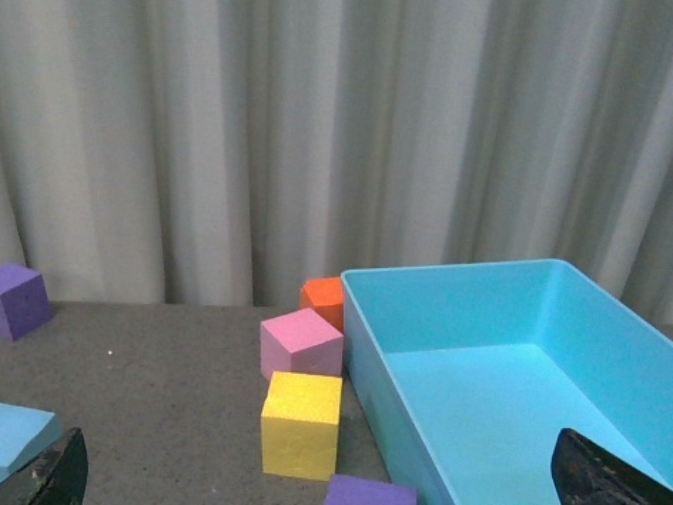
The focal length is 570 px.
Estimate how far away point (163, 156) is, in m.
0.66
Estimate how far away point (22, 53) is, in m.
0.59
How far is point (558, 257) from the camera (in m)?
0.69
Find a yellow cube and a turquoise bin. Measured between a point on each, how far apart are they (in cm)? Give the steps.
Yellow cube: pixel (300, 415), depth ≈ 42.6 cm
Turquoise bin: pixel (475, 360), depth ≈ 60.2 cm
Gap across the image ≈ 20.0 cm
Depth gap = 60.2 - 42.6 = 17.6 cm
Total distance = √(gap across the image² + depth gap²) = √(20.0² + 17.6²) = 26.6 cm
